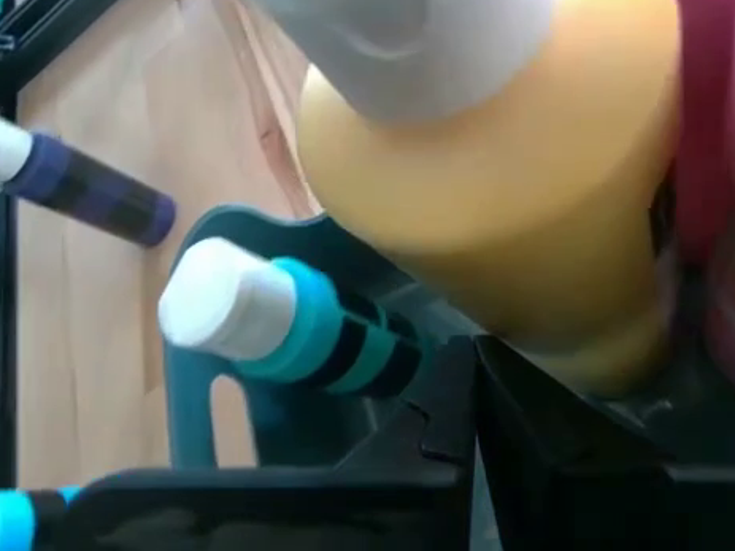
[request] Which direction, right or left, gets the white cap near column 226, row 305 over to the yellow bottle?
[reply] right
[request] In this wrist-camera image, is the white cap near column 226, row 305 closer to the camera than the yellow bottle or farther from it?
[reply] farther
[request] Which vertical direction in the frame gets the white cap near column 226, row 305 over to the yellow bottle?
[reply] up
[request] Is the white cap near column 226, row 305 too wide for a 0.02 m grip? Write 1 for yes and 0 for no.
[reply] 1
